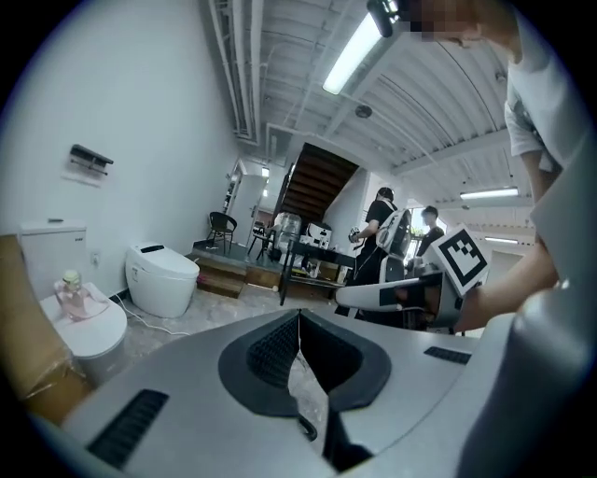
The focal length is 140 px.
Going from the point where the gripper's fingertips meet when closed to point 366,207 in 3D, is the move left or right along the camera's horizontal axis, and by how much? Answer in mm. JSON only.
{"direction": "right", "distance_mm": 1397}

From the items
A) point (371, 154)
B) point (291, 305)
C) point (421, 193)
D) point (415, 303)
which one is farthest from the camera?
point (421, 193)

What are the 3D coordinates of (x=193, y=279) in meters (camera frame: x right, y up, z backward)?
(-0.836, -0.312, -0.966)

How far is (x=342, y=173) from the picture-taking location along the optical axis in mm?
2915

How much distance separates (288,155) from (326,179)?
1.039 metres

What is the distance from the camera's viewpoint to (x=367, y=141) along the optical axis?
203.5 cm

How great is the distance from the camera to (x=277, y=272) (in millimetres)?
2172

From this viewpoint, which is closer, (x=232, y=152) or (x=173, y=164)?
(x=173, y=164)

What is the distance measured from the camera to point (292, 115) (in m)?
1.818

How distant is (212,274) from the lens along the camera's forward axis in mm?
1722

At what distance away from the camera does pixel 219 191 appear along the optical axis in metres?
2.551

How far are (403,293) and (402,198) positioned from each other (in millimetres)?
3394

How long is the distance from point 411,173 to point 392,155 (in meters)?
0.657

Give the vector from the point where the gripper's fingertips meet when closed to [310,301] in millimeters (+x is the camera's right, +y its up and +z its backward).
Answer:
(190, -890, -1995)

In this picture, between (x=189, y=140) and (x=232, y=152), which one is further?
(x=232, y=152)

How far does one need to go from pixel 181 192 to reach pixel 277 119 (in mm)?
1915

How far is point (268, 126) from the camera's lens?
1.950 m

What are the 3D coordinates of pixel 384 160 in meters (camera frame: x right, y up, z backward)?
(1.755, 1.628, -2.345)

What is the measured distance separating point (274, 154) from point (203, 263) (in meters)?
2.719

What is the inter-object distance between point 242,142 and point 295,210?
2201 mm

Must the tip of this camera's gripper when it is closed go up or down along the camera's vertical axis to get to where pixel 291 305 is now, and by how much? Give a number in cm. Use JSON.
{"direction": "down", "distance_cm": 82.1}

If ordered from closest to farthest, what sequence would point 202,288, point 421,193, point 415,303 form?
point 415,303 → point 202,288 → point 421,193

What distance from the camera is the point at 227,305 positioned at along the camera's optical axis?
1.365m

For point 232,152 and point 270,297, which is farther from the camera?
point 232,152

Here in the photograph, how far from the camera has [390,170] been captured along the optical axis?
7.966 ft

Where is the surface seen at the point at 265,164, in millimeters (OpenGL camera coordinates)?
(-879, 2092, -3547)

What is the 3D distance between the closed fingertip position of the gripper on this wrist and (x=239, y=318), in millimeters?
1448
